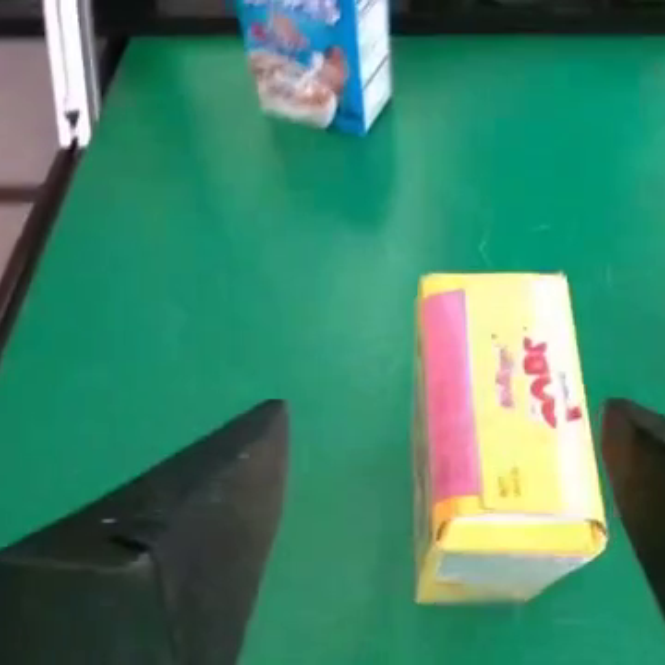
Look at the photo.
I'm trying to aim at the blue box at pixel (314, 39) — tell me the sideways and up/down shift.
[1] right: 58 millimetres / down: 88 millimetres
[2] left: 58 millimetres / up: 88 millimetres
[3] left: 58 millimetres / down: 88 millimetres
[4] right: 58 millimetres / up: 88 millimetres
2
